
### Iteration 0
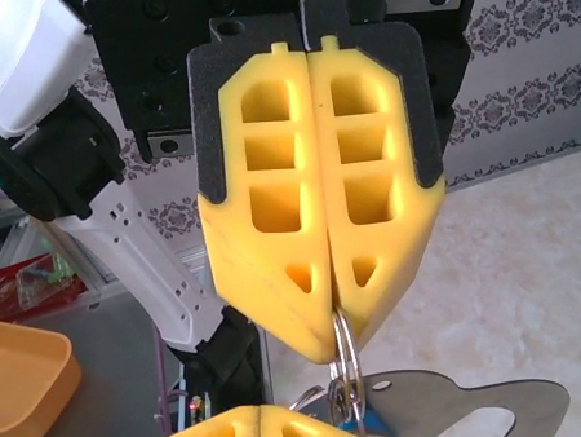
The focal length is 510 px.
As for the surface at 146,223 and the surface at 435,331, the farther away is the surface at 435,331.
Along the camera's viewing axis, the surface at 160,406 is 65.5cm out.

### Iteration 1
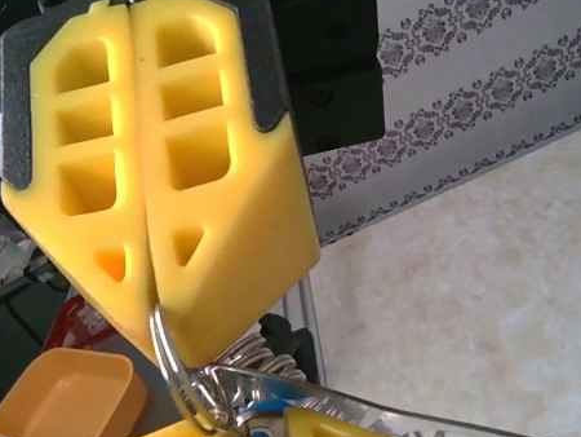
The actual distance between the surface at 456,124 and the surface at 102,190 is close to 76.6cm.
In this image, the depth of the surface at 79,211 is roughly 8.5cm.
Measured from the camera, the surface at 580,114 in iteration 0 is 84.8cm away.
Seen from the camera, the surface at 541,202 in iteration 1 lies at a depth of 67.1cm.
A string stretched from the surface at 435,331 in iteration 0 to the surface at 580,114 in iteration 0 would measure 47.0cm.
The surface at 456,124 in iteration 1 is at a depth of 78.7cm.
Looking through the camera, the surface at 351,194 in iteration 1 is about 84.7cm away.
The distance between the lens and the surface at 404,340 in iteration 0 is 63.6cm.
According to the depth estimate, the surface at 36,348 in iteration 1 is 264.2cm from the camera.
